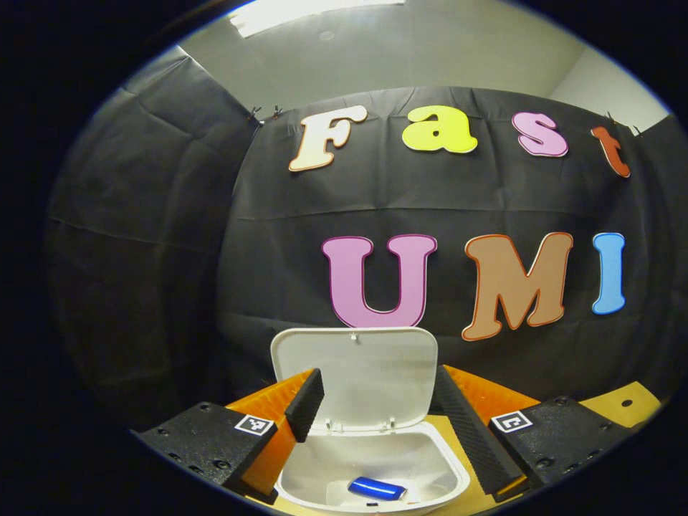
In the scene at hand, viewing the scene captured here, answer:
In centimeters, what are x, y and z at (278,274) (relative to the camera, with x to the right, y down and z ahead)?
(-21.0, 5.7, 69.9)

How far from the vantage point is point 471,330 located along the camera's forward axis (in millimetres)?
475

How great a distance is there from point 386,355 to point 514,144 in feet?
2.31

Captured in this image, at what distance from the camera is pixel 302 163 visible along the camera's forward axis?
0.70 m

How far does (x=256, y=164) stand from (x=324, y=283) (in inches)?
23.20

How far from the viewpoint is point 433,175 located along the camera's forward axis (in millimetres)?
541

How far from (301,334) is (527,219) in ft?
1.91

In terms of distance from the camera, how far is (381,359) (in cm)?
22.2

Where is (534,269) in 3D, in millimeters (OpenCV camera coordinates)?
(464, 33, 414)

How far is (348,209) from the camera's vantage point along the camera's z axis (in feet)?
2.06

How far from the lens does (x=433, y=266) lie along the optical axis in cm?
52.7

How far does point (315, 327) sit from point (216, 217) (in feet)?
1.73

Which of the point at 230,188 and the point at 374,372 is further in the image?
the point at 230,188

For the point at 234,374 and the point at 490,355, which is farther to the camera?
the point at 234,374

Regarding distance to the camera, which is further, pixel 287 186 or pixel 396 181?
pixel 287 186

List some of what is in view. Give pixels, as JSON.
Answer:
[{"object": "blue pop can", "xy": [377, 489]}, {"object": "white desktop bin", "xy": [448, 466]}]

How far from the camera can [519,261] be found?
0.42m

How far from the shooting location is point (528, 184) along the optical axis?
0.43 metres
